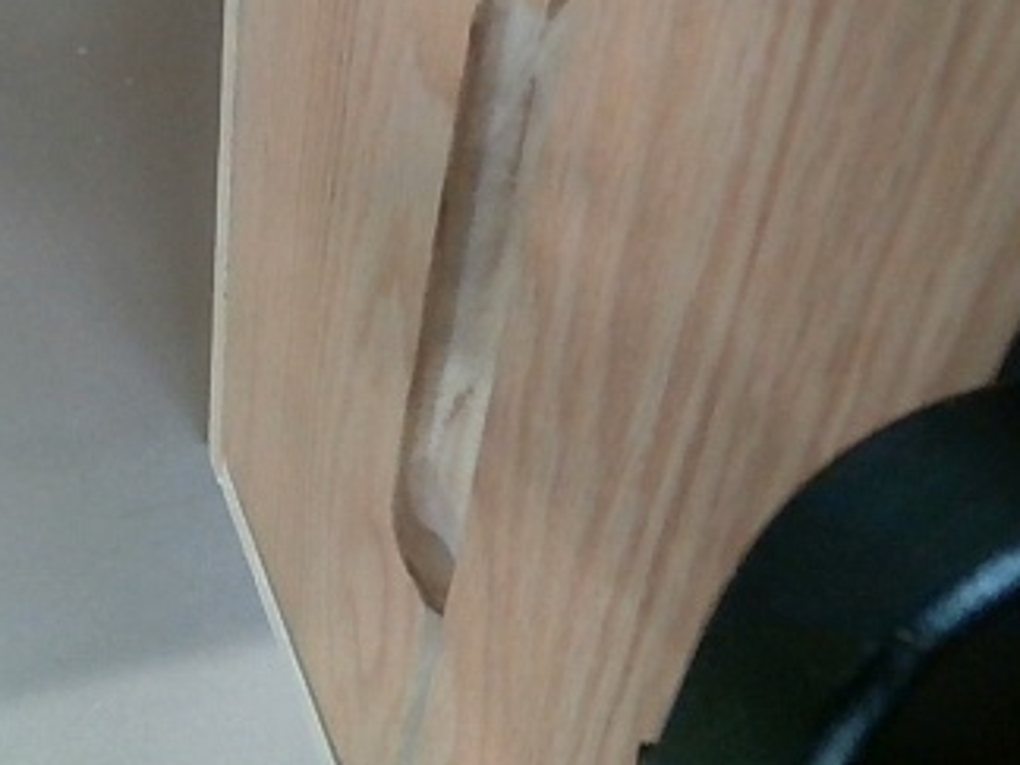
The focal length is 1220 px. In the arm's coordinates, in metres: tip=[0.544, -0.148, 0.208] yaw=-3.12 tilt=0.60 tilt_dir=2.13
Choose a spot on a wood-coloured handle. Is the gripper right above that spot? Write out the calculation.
Wood-coloured handle: pixel (467, 297)
Spot straight below the gripper: (33, 40)
Offset right in the picture: about 0.055 m
Offset up in the picture: about 0.011 m (as if seen from straight overhead; perspective puts the point's pixel below the landing spot)
Picture right, in the arm's axes = (cos(yaw), sin(yaw)) = (cos(-3.12), sin(-3.12)) = (-1.000, -0.022)
Picture up, in the arm's axes = (-sin(yaw), cos(yaw)) = (0.022, -1.000)
Move = offset right * picture right + offset up * picture up = 0.055 * (-1.000, -0.022) + 0.011 * (0.022, -1.000) = (-0.055, -0.012) m
New position = tip + move = (0.544, -0.148) + (-0.055, -0.012) = (0.489, -0.160) m
Length of the move = sqrt((-0.055)^2 + (-0.012)^2) = 0.056 m
Lined up (within 0.02 m)? 0.056 >= 0.02, so no
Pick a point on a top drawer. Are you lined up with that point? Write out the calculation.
Top drawer: pixel (974, 11)
Spot straight below the gripper: (33, 40)
Offset right in the picture: about 0.066 m
Offset up in the picture: about 0.097 m
Picture right, in the arm's axes = (cos(yaw), sin(yaw)) = (cos(-3.12), sin(-3.12)) = (-1.000, -0.022)
Picture up, in the arm's axes = (-sin(yaw), cos(yaw)) = (0.022, -1.000)
Move = offset right * picture right + offset up * picture up = 0.066 * (-1.000, -0.022) + 0.097 * (0.022, -1.000) = (-0.064, -0.098) m
New position = tip + move = (0.544, -0.148) + (-0.064, -0.098) = (0.480, -0.246) m
Length of the move = sqrt((-0.064)^2 + (-0.098)^2) = 0.117 m
Lined up (within 0.02 m)? 0.117 >= 0.02, so no
